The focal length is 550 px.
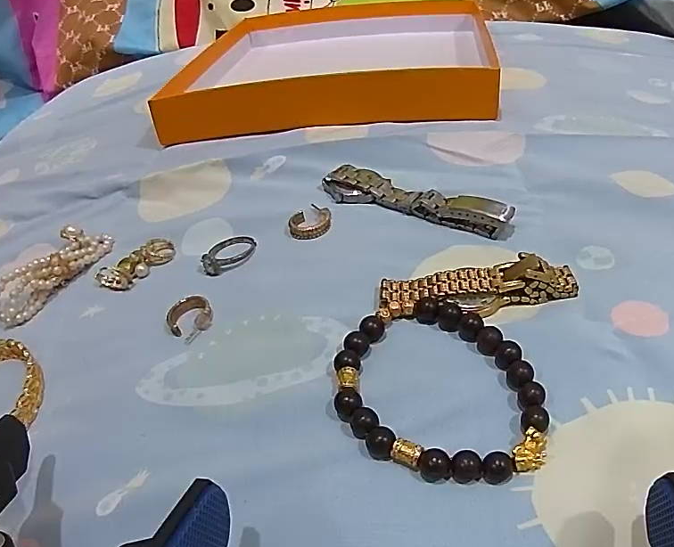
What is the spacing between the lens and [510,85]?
34.0 cm

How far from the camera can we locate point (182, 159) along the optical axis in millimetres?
319

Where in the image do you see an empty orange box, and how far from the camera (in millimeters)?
(330,103), 308 millimeters

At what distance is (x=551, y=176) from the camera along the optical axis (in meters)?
0.241

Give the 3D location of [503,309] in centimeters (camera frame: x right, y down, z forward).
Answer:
(5.5, 1.2, 17.8)

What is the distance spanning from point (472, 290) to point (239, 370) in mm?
82

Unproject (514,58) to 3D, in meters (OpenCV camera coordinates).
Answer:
(0.129, -0.169, 0.387)

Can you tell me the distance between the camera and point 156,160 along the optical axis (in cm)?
32.6

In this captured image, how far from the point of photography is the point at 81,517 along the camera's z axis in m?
0.144

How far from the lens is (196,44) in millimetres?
599

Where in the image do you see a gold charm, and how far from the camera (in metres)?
(134, 265), 0.235 metres

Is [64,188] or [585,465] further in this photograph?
[64,188]

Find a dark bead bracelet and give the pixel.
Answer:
[441,402]

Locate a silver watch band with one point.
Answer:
(423,203)

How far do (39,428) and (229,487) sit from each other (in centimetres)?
8.5

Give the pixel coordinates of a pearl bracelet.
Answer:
[49, 277]

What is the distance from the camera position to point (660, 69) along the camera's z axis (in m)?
0.356

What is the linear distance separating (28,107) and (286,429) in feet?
2.316

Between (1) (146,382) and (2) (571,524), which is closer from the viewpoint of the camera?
(2) (571,524)

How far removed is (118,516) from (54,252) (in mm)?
171

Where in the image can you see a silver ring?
(227,255)

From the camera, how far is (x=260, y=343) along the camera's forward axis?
18.6cm

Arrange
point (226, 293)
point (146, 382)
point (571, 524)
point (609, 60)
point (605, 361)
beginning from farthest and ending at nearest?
1. point (609, 60)
2. point (226, 293)
3. point (146, 382)
4. point (605, 361)
5. point (571, 524)
